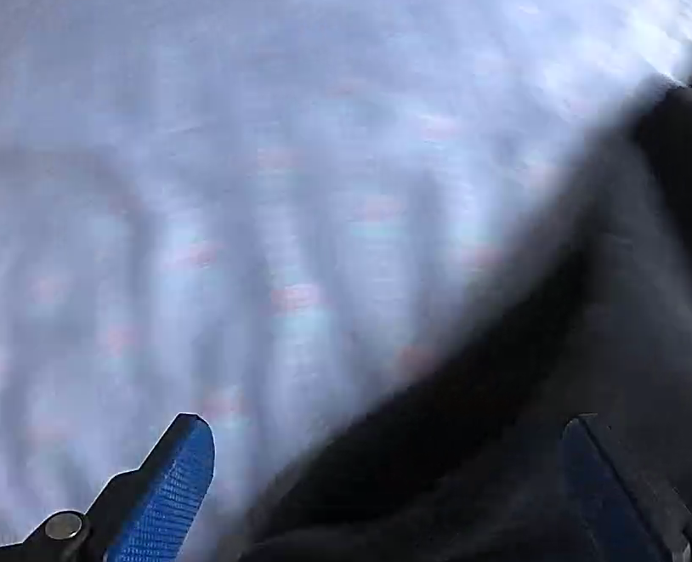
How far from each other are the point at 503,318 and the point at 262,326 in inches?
4.74

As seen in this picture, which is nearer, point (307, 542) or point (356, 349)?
point (307, 542)

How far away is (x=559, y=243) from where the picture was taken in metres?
0.27

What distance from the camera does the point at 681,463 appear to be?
18.2 cm

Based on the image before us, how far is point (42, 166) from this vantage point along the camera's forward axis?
303 mm

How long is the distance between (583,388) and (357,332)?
11.1 centimetres

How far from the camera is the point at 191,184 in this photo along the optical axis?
0.29 m

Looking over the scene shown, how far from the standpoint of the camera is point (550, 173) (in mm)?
284

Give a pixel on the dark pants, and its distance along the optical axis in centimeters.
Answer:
[507,513], 18.1 centimeters

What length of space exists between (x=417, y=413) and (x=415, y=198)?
115 millimetres

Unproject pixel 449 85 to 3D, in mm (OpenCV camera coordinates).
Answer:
(63, -121, 306)

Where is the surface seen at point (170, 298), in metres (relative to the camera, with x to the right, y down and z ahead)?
(-0.093, 0.009, 0.268)

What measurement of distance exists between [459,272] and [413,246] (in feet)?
0.09

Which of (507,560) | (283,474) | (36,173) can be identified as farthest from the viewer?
(36,173)

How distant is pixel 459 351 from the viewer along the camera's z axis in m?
0.25

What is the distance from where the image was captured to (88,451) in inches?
9.48

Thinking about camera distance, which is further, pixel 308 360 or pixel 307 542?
pixel 308 360

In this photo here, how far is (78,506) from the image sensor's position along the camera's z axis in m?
0.23
